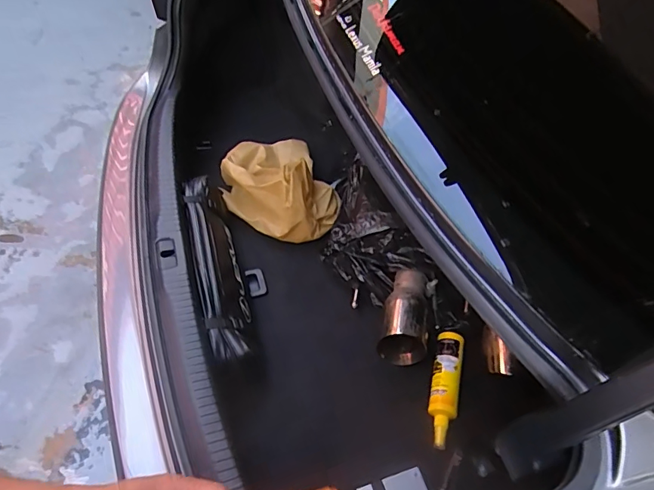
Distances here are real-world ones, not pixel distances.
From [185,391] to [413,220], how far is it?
18.39 inches

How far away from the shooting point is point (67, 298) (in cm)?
146.8

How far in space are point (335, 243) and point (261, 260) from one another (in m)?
0.181

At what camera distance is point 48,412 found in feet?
4.194

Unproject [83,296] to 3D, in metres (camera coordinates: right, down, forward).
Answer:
(-0.796, 0.169, 1.478)

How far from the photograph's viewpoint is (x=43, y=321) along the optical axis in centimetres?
141.1

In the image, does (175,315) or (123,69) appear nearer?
(175,315)

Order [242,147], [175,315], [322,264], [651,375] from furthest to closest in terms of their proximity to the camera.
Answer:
[242,147], [322,264], [175,315], [651,375]

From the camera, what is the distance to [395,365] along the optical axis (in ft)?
3.030

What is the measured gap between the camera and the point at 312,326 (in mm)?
955

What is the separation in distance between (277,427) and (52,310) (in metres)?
0.999

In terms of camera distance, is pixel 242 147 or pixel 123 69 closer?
pixel 242 147

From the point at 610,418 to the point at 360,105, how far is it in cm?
43.6

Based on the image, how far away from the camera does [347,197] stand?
1.083 metres

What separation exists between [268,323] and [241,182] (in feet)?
1.229

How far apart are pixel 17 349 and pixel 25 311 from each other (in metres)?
0.128

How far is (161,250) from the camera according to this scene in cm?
86.5

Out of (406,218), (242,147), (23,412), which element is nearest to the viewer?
(406,218)

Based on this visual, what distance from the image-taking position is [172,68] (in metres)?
1.149

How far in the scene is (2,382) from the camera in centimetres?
131.4

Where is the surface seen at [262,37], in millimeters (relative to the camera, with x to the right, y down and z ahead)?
(-175, -560, 1222)

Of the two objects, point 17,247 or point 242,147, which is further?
point 17,247

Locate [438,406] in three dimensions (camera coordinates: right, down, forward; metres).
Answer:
(0.213, 0.310, 0.867)
